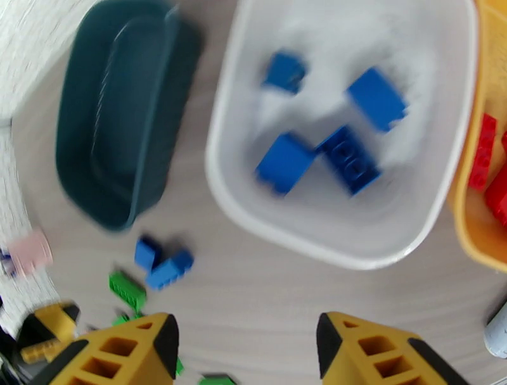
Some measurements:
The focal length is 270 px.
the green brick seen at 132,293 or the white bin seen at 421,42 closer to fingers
the white bin
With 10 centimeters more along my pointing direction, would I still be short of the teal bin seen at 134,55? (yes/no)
yes
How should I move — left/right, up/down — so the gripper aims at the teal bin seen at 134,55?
13.7 centimeters left / 11.3 centimeters up
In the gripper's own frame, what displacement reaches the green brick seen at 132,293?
17.2 centimeters left / 19.6 centimeters down / 18.0 centimeters forward
